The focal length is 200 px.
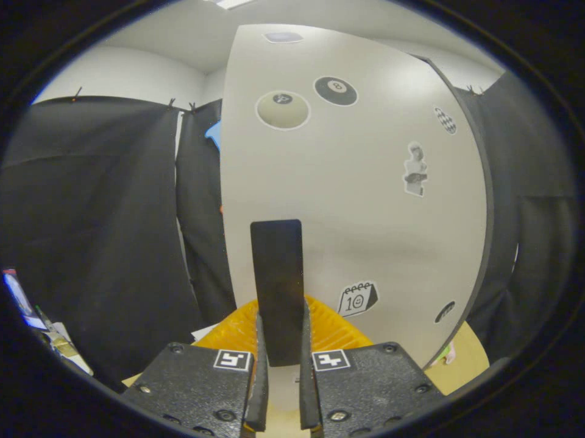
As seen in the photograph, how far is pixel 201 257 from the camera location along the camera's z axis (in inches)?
36.92

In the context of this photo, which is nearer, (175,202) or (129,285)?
(129,285)

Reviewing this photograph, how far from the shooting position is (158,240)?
819 mm

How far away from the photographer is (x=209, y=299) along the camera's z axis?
94.4 cm

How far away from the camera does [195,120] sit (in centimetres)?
96.6

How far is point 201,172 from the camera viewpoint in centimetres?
94.3

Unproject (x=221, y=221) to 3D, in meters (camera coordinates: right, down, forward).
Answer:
(-0.350, 0.015, 0.927)

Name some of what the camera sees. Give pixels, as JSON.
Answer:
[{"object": "black billiard ball sticker", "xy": [336, 91]}, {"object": "pale ball sticker", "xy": [283, 111]}, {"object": "small dark oval sticker", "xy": [444, 312]}, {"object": "bust figure sticker", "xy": [415, 170]}, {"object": "calendar sticker", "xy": [358, 298]}, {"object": "small checkered sticker", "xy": [445, 120]}]

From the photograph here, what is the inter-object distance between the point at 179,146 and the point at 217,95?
107.1 centimetres

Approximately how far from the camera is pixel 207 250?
930mm

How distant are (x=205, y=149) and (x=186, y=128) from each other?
0.260 meters

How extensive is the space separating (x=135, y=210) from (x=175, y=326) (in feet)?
2.471

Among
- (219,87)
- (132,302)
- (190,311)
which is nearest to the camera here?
(132,302)

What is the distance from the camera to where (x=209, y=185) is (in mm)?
939

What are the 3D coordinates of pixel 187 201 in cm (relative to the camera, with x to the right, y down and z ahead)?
(-55.3, -11.2, 93.5)

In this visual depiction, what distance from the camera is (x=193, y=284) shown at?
0.966m

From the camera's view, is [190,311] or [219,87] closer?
[190,311]

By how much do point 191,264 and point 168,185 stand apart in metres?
0.523
